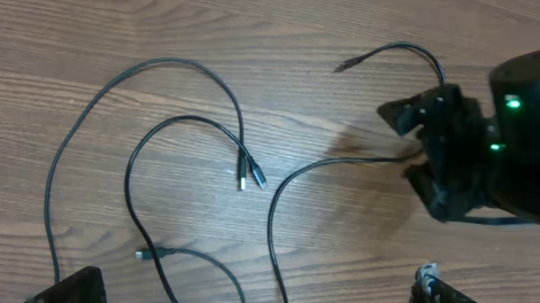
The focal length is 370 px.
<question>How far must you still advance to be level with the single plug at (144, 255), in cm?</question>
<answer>~24.4 cm</answer>
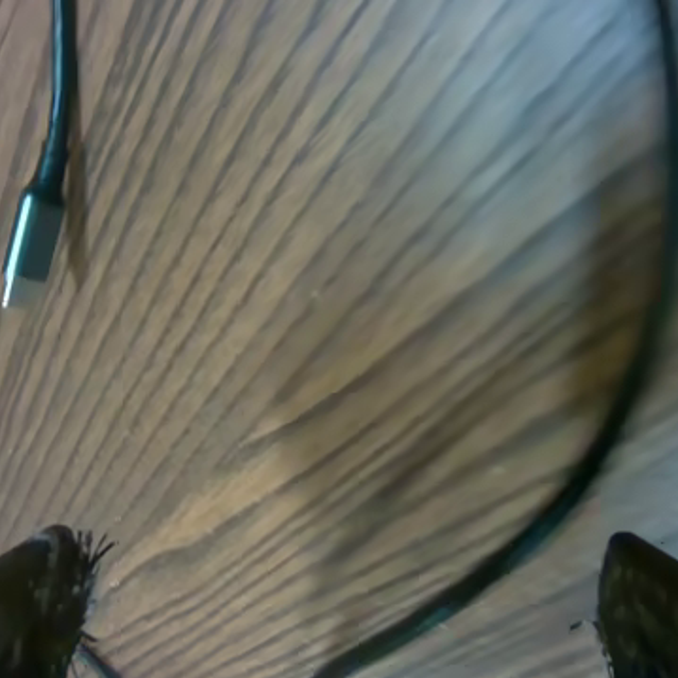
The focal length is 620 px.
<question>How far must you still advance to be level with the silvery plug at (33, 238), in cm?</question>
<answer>~8.9 cm</answer>
